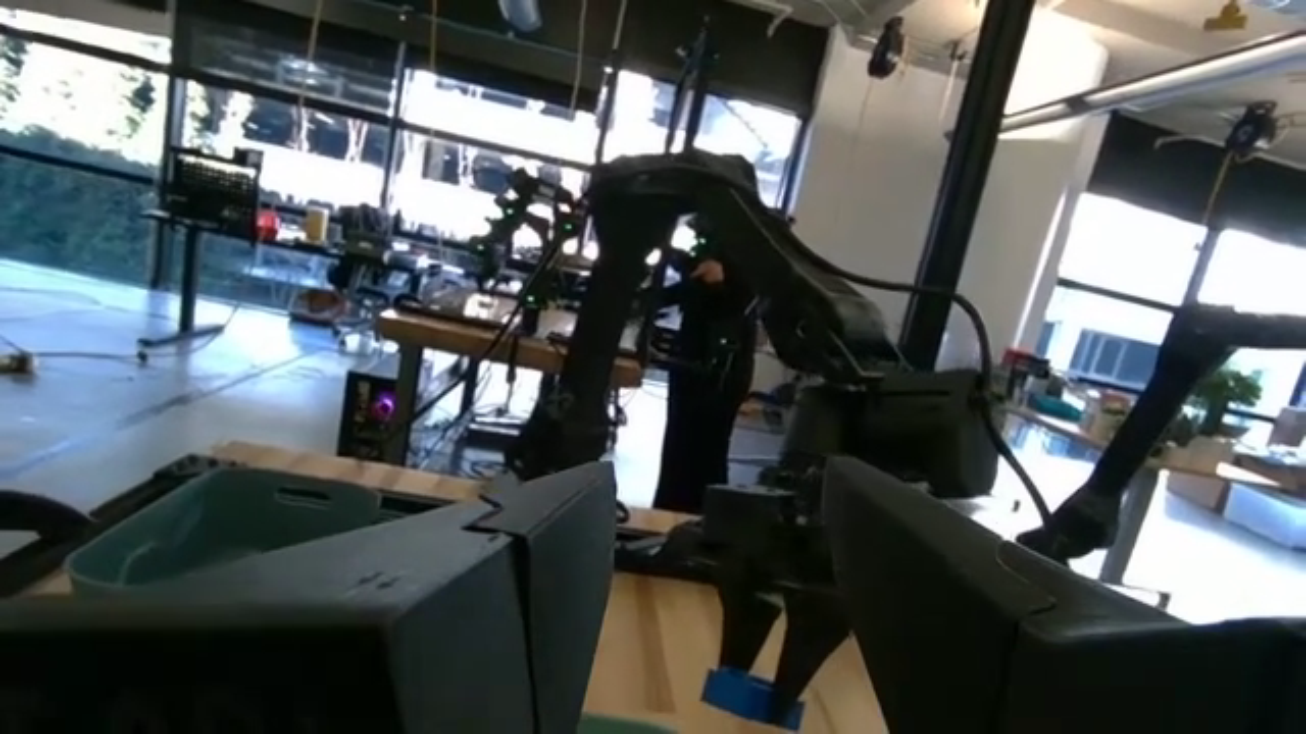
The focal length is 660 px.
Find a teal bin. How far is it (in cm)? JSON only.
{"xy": [241, 512], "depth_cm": 57.9}
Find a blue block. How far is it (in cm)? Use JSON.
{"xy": [737, 692], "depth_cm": 40.3}
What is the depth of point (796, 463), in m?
0.434
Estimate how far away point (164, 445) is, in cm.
258.4
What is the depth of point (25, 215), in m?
3.921
